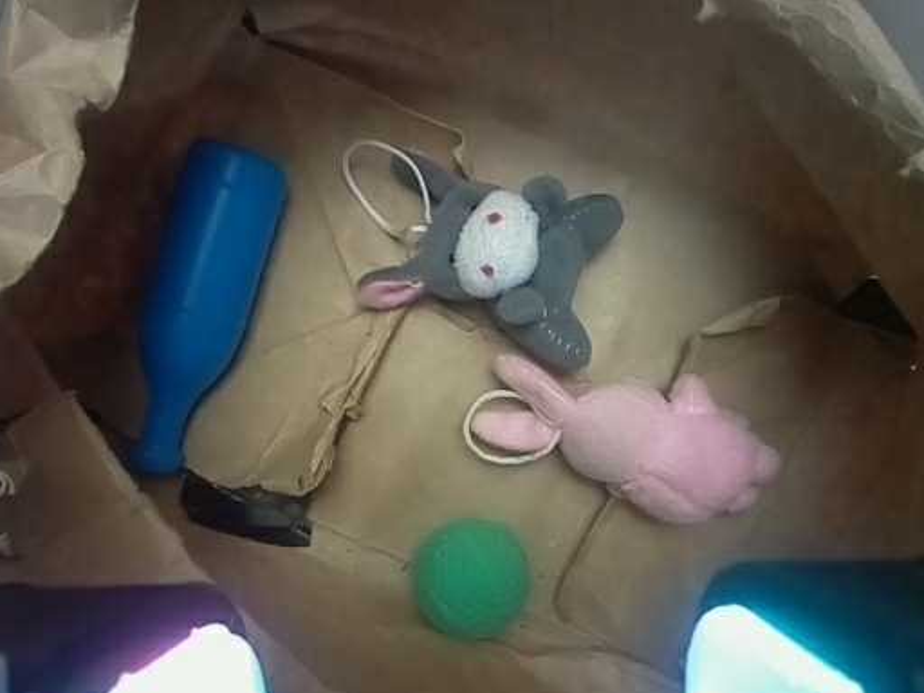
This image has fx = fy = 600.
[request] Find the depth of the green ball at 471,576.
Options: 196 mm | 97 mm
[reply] 196 mm
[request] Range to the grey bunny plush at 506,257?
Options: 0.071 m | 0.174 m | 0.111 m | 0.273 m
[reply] 0.174 m
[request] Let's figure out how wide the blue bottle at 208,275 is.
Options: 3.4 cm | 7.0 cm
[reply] 3.4 cm
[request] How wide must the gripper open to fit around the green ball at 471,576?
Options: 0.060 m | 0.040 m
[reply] 0.040 m
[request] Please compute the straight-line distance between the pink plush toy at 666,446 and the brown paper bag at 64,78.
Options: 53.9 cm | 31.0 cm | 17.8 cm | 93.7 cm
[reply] 17.8 cm
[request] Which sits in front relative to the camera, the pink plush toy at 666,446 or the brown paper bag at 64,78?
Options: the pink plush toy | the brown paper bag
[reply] the brown paper bag
